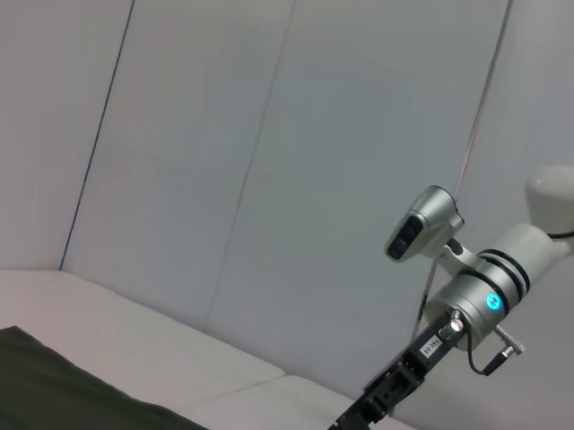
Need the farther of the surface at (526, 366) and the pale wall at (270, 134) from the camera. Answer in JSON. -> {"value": "pale wall at (270, 134)"}
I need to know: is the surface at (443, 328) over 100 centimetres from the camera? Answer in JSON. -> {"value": false}
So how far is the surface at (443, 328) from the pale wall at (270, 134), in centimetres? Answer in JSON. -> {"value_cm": 59.8}
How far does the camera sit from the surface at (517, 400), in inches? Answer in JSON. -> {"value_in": 31.9}
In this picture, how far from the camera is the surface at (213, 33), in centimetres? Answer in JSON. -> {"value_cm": 110.4}
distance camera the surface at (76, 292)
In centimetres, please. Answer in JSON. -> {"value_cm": 106.3}
